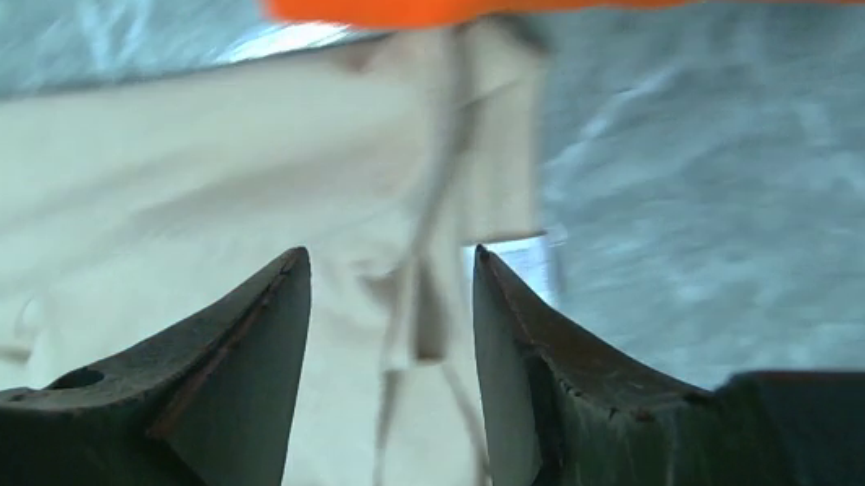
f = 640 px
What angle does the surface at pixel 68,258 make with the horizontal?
3°
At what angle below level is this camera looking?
62°
